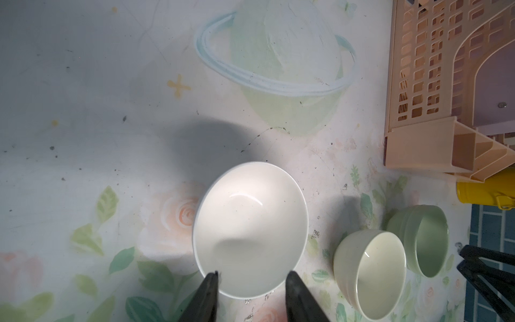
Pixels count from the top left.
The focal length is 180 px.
Is the white bowl at pixel [251, 223] left or right of the gripper, and by how much in m?
Left: 0.001 m.
Let me know the depth of the white bowl at pixel [251, 223]. [m]
Roughly 0.225 m.
